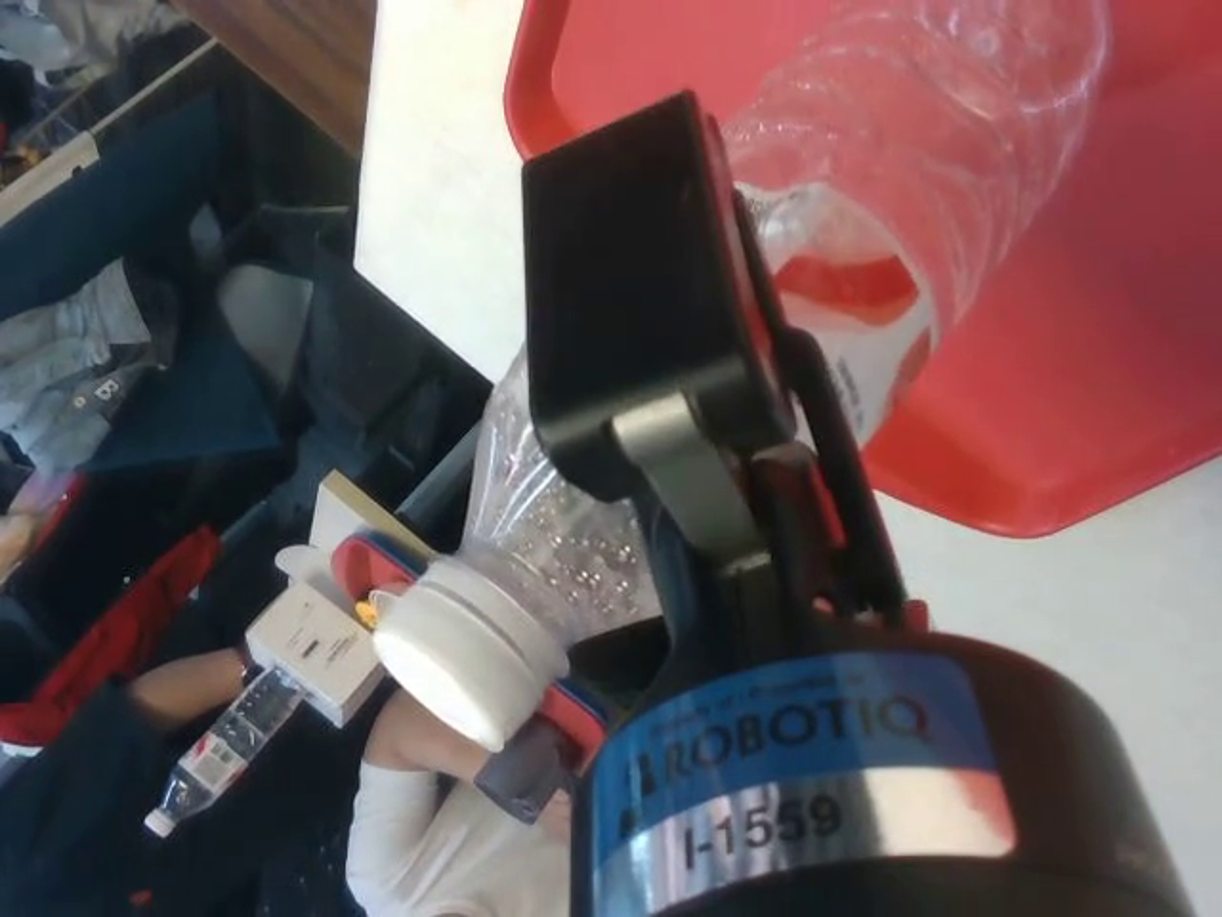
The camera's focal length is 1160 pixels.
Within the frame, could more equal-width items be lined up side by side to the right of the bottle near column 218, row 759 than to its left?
yes
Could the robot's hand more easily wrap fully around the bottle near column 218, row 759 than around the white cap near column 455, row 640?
no
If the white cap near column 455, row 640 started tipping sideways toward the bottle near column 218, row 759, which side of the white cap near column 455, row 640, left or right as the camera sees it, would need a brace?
left
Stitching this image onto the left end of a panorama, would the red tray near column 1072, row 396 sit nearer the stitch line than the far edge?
yes
